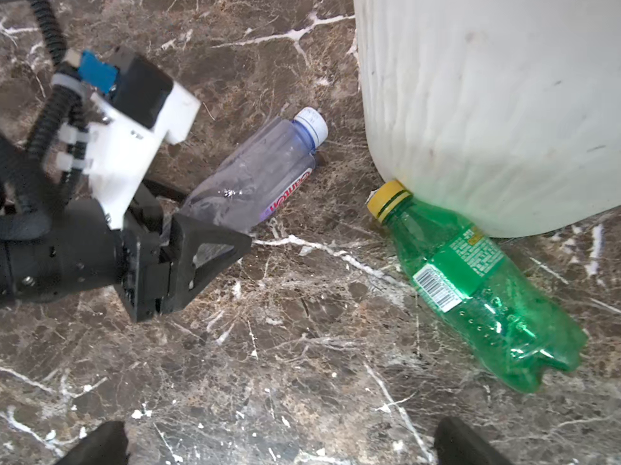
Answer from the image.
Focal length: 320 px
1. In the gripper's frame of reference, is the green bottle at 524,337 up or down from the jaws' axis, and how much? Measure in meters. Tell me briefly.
You'd move 0.045 m down.
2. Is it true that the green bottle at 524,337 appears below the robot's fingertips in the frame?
No.
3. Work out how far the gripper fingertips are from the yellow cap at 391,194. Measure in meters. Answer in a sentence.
Right now, the yellow cap at 391,194 is 0.199 m from the gripper tips.
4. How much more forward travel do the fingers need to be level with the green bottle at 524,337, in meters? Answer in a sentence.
Projected onto the approach axis, the distance from the fingertips to the green bottle comes to 0.093 m.
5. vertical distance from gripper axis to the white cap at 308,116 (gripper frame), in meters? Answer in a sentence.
To bring the jaws onto the white cap at 308,116 vertically in the wrist view, the gripper should travel 0.062 m up.
